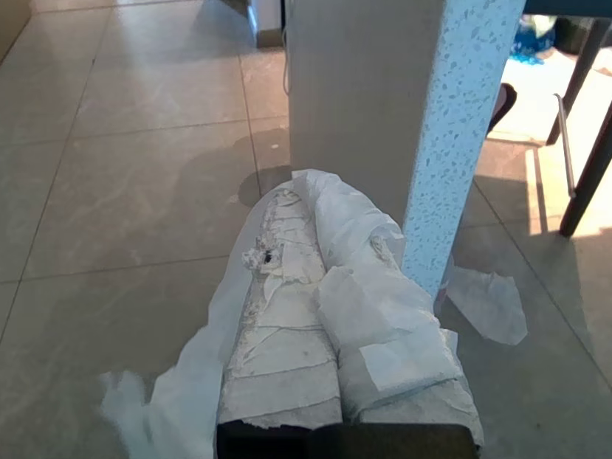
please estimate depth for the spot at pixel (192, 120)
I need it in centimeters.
159.9 cm
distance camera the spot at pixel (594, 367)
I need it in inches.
38.1 in
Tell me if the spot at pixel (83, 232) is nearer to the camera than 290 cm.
yep
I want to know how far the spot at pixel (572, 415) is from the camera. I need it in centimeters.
90.0 cm
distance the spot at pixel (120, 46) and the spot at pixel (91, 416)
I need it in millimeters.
1689 mm
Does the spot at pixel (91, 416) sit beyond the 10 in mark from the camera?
yep
